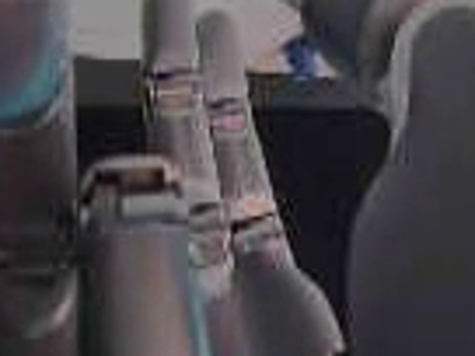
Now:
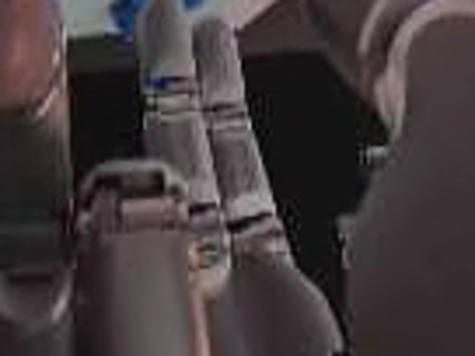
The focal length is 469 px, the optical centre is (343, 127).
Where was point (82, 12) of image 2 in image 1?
[263, 42]
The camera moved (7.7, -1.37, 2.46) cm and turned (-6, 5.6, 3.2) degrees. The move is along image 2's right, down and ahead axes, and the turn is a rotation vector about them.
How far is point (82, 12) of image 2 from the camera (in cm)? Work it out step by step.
Match in image 1: (263, 42)
Lens distortion: too large to triangulate
Depth by eye: about 25.7 cm
